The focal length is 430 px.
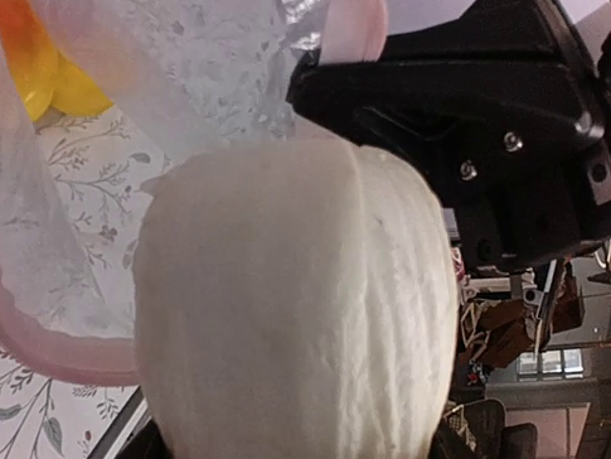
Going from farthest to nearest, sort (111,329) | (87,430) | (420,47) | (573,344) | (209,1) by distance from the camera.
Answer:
(573,344), (209,1), (111,329), (87,430), (420,47)

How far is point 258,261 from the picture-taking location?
0.210ft

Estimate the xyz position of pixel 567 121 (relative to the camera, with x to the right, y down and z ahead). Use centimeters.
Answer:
(7.0, -2.8, 9.8)

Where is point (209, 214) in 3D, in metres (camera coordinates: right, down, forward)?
(-0.015, -0.002, 0.067)

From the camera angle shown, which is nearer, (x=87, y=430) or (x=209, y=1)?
(x=87, y=430)

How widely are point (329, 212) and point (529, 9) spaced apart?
0.103 metres

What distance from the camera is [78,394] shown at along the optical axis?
11.49 inches

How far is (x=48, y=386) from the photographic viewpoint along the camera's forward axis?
27.0 cm

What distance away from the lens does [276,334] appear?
6.3 centimetres

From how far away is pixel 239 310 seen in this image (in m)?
0.064

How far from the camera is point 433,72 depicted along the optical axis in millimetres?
100

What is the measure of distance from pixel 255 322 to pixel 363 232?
0.021m

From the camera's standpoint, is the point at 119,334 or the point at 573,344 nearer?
the point at 119,334

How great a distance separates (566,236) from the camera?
0.401 feet

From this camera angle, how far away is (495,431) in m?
1.556

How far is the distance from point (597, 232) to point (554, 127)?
40 mm

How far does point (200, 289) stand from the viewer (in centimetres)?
6.5

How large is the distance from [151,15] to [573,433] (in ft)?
12.841

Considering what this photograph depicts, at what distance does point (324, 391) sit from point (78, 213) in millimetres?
316

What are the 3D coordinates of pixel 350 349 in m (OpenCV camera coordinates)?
(0.007, 0.018, 0.063)

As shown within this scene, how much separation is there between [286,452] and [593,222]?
0.114 metres

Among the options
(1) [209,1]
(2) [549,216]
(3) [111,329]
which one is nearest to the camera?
(2) [549,216]

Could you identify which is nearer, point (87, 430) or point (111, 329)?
point (87, 430)
